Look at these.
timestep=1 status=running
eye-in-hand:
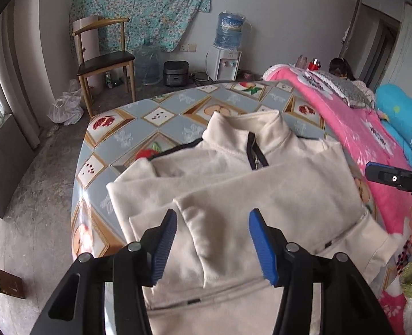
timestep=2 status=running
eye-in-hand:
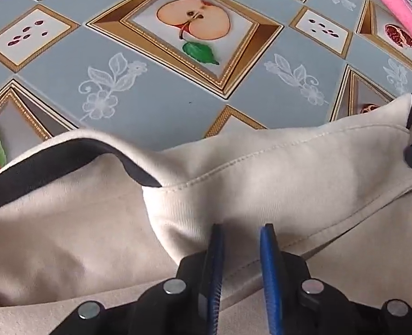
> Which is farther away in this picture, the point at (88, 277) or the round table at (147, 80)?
round table at (147, 80)
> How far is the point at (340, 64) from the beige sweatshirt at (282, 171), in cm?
17.8
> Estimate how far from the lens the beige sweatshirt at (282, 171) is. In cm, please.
12.7
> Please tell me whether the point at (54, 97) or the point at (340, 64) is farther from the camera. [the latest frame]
point at (340, 64)
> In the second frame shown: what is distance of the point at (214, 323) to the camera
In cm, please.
7.0
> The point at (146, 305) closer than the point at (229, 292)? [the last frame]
Yes
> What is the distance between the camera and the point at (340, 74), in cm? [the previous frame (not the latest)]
103.8
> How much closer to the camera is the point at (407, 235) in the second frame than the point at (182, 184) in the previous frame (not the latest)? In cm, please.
12.3
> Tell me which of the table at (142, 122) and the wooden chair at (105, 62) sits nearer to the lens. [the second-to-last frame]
table
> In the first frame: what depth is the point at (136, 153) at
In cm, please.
32.1
